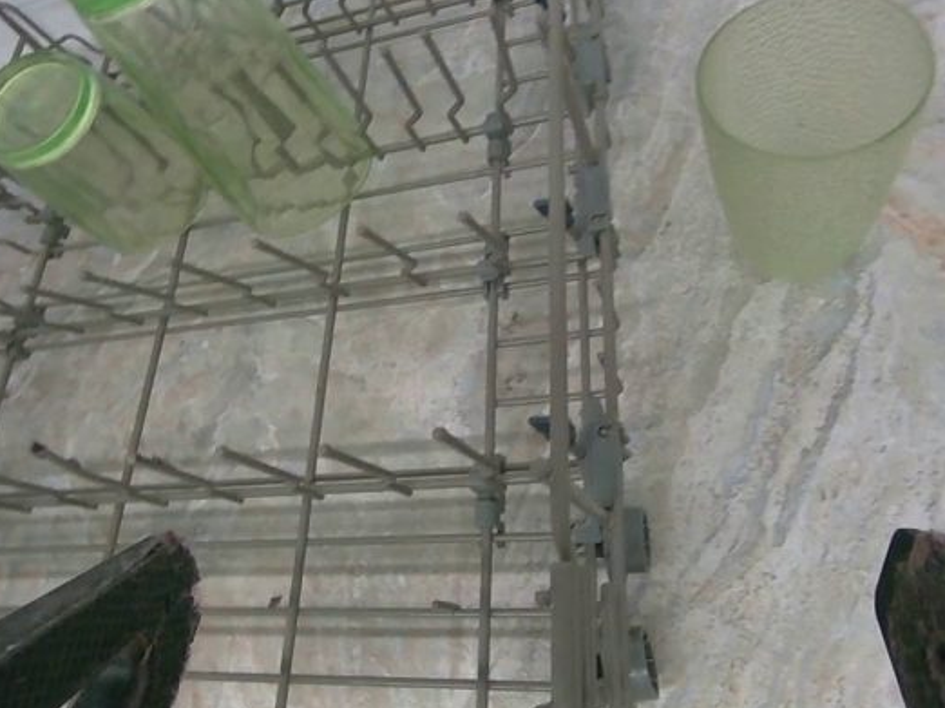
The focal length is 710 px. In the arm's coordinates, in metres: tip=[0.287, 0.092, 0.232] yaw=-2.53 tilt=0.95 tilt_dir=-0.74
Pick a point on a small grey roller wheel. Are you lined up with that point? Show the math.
Small grey roller wheel: at (643, 665)
Where the gripper would land, going straight down: (689, 634)
Error right in the picture: about -0.016 m
Error up in the picture: about -0.012 m
Picture right, in the arm's axes = (cos(yaw), sin(yaw)) = (cos(-2.53), sin(-2.53)) = (-0.819, -0.574)
Picture up, in the arm's axes = (-sin(yaw), cos(yaw)) = (0.574, -0.819)
Move = error right * picture right + error up * picture up = -0.016 * (-0.819, -0.574) + (-0.012) * (0.574, -0.819) = (0.006, 0.019) m
Target = tip + move = (0.287, 0.092) + (0.006, 0.019) = (0.293, 0.111) m
Distance to move = sqrt(0.006^2 + 0.019^2) = 0.01992 m
Lined up (within 0.02 m)? 0.01992 < 0.02, so yes
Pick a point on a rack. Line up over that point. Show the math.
Rack: at (400, 509)
Where the gripper would land, going straight down: (689, 634)
Error right in the picture: about -0.133 m
Error up in the picture: about 0.056 m
Picture right, in the arm's axes = (cos(yaw), sin(yaw)) = (cos(-2.53), sin(-2.53)) = (-0.819, -0.574)
Picture up, in the arm's axes = (-sin(yaw), cos(yaw)) = (0.574, -0.819)
Move = error right * picture right + error up * picture up = -0.133 * (-0.819, -0.574) + 0.056 * (0.574, -0.819) = (0.141, 0.030) m
Target = tip + move = (0.287, 0.092) + (0.141, 0.030) = (0.428, 0.122) m
Distance to move = sqrt(0.141^2 + 0.030^2) = 0.144 m
Already lined up (within 0.02 m)? 0.144 >= 0.02, so no
